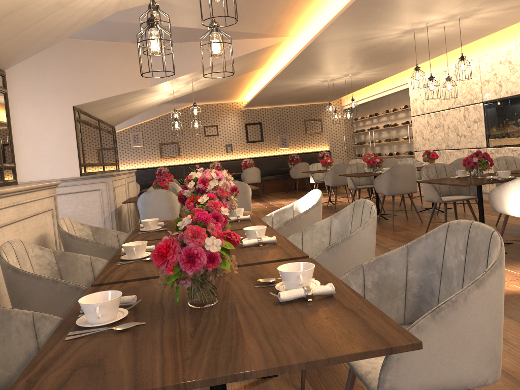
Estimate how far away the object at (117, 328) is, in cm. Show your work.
Edges: (67, 335), (145, 323)
Real size ≈ 22.2 cm
Size in pixels = √((145 - 67)² + (335 - 323)²) = 79 px
Focal length ≈ 450 px
Distance = focal length · real size / size in pixels = 450 · 22.2 / 79 = 126.5 cm
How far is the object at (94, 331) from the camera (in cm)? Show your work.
Edges: (66, 336), (145, 322)
Real size ≈ 21.8 cm
Size in pixels = √((145 - 66)² + (336 - 322)²) = 80 px
Distance = focal length · real size / size in pixels = 450 · 21.8 / 80 = 122.6 cm
